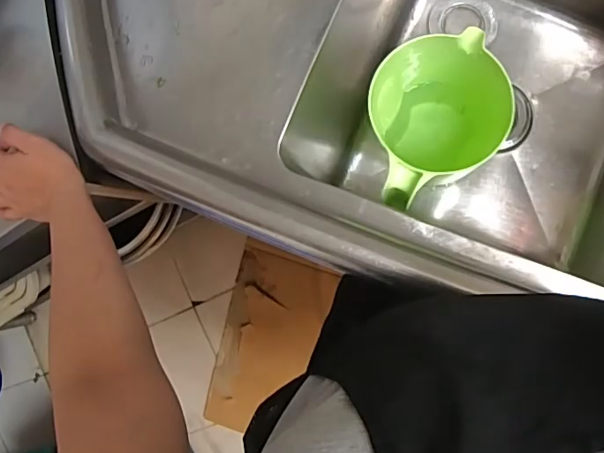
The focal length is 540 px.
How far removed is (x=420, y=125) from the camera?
800 mm

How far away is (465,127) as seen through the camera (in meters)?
0.793

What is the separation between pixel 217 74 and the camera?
0.538m

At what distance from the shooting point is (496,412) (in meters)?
0.242

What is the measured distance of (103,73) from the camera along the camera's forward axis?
1.807 ft

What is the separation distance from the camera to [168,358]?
1.434 metres

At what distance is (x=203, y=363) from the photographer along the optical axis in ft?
4.633

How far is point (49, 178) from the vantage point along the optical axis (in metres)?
0.461
